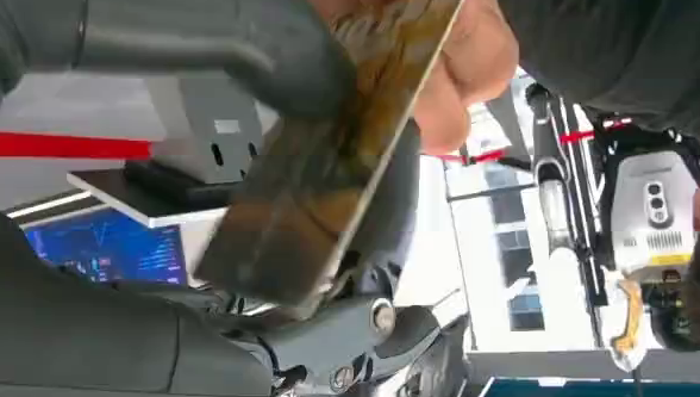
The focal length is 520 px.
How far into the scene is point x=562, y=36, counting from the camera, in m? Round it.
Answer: 0.57m, roughly.
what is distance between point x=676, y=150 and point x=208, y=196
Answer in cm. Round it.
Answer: Best guess: 131cm.
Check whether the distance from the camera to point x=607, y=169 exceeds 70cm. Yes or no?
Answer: yes
